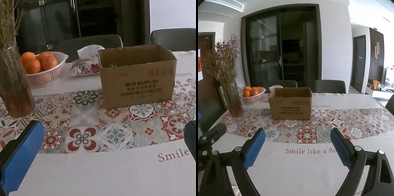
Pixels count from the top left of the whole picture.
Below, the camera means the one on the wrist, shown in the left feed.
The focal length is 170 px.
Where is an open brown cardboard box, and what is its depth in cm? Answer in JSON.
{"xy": [137, 76], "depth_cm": 49.5}
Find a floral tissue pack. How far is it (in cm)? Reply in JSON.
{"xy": [85, 65], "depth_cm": 74.4}
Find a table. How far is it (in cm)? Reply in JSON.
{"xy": [115, 189], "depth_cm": 30.3}
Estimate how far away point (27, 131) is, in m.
0.094
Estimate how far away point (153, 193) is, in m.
0.286
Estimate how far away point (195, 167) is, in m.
0.323
